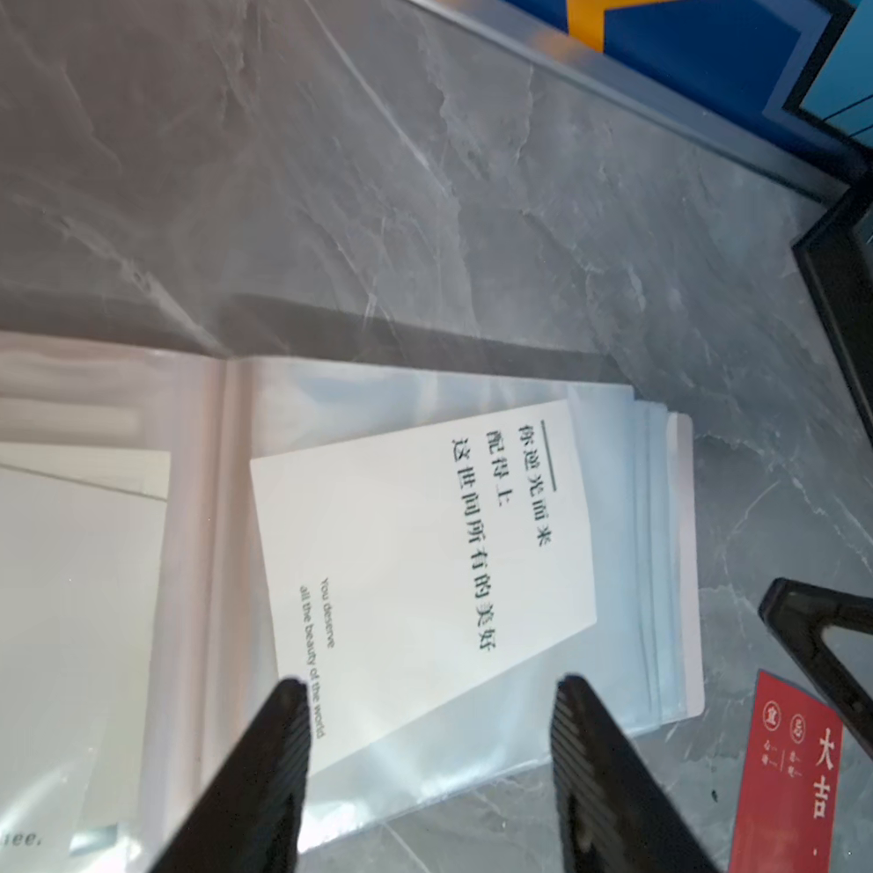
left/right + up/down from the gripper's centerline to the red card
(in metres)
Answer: 0.203m to the right, 0.254m down
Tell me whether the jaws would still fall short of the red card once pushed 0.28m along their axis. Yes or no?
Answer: No
